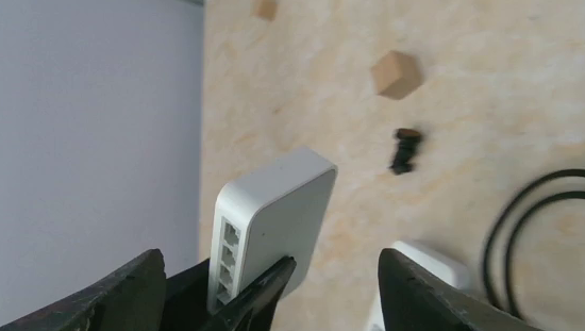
Is point (260, 221) or point (143, 33) the nearer one? Tell me briefly. The closer one is point (260, 221).
distance from camera to point (59, 34)? No need to be exact. Tell me briefly. Approximately 76cm.
how much farther is point (47, 101) compared to point (529, 208)
No need to be exact. Tell me briefly. Approximately 41cm.
How far is it from point (529, 208) over to point (59, 34)? No need to be exact. Tell me briefly. I'd say 75cm.
What's the z-distance of point (464, 18) from the camera? No need to be exact. Tell me briefly. I'd say 39cm.
Where along the depth axis is point (384, 146), counting from the camera? No need to be exact. Tell me briefly. It's about 45cm away.
